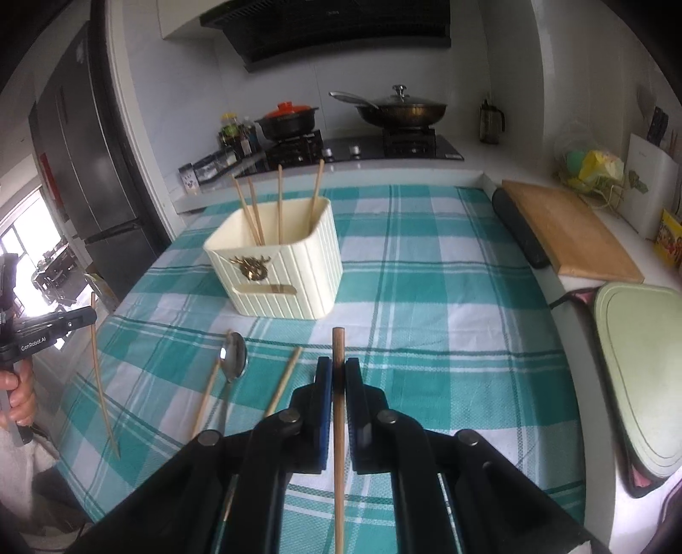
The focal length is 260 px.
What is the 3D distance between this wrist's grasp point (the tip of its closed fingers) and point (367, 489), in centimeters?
16.3

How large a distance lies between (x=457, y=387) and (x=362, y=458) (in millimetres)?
235

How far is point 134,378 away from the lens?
1.060ft

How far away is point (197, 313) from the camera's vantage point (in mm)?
414

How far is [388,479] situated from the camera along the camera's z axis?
0.652ft

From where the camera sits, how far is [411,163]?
635 mm

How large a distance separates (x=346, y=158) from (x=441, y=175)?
0.968 ft

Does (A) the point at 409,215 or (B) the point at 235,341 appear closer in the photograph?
(B) the point at 235,341

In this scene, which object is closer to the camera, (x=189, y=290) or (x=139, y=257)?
(x=189, y=290)

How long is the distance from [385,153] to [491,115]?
54.1 cm

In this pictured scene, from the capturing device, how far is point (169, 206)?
793 millimetres

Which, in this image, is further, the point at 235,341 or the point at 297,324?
the point at 297,324

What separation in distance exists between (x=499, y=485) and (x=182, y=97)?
1287mm

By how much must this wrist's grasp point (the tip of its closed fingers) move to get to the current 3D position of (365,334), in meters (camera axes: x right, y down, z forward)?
(0.036, 0.015, 0.202)

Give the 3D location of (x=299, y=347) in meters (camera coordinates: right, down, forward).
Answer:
(-0.047, 0.067, 0.326)

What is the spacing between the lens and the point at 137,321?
429 millimetres

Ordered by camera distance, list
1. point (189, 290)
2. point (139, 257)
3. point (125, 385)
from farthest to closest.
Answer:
1. point (139, 257)
2. point (189, 290)
3. point (125, 385)

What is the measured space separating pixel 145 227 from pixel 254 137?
2.196 ft

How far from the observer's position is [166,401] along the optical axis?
0.29 meters

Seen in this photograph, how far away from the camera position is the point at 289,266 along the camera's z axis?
300mm

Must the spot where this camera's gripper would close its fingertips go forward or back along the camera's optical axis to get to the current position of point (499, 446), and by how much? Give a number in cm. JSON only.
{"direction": "forward", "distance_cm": 6.5}

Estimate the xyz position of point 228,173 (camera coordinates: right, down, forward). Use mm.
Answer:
(-439, -495, 920)

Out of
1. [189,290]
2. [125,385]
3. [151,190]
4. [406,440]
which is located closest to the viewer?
[406,440]

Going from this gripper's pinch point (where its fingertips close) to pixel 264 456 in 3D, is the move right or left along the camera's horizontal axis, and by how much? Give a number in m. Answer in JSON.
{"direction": "left", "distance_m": 0.020}

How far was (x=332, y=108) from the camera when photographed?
38.62 inches

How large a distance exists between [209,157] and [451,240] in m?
0.93

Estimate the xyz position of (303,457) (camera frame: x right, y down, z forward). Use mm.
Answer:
(-10, 48, 66)
